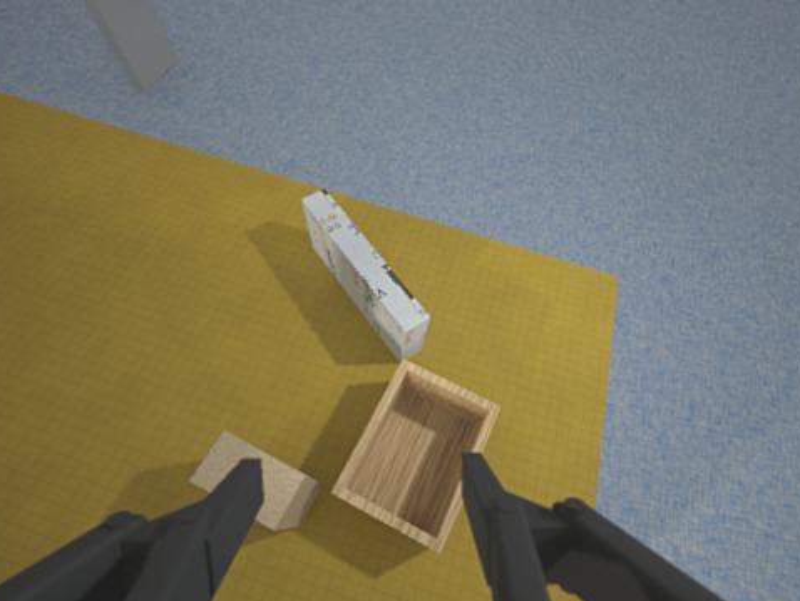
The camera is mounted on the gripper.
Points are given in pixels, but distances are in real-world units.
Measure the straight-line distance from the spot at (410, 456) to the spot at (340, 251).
~0.238 m

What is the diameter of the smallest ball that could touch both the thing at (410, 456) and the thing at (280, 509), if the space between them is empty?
~0.021 m

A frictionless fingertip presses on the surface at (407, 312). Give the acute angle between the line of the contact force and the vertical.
~0 degrees

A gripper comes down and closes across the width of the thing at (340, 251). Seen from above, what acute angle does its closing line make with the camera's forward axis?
~54 degrees

